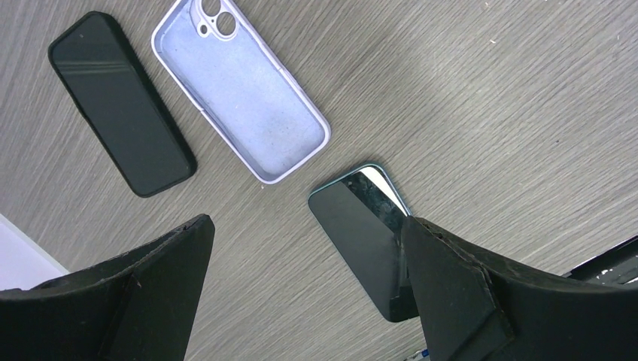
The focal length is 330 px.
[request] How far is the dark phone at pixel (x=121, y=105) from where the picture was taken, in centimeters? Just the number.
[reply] 27.8
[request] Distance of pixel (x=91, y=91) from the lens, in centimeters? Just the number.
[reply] 28.0
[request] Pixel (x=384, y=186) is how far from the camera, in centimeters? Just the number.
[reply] 25.5
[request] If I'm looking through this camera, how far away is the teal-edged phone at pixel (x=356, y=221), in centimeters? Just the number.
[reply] 27.0
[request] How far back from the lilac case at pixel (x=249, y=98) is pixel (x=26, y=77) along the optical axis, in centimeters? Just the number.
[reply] 4.4
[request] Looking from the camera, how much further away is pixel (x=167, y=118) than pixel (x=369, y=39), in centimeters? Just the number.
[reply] 5.0
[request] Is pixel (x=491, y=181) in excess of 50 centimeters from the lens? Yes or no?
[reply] No.
